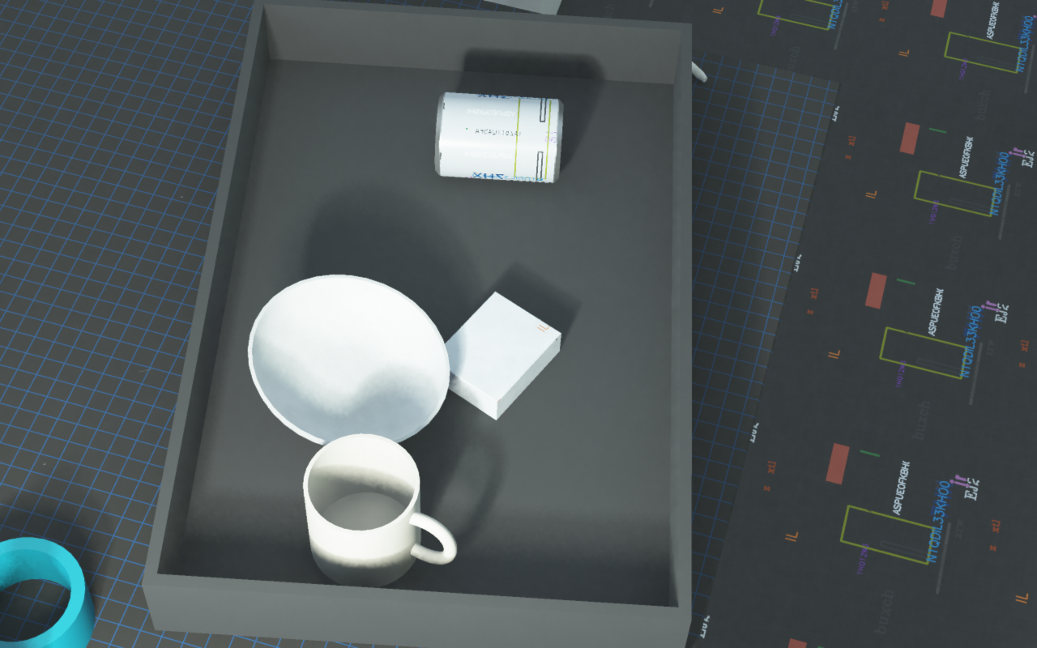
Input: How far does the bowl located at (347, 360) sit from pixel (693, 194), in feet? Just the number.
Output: 1.2
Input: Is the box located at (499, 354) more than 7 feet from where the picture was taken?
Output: Nope.
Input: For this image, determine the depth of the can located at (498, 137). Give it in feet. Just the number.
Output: 5.3
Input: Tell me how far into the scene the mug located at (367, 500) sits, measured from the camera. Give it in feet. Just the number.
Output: 4.8
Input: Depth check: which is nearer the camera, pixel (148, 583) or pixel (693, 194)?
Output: pixel (148, 583)
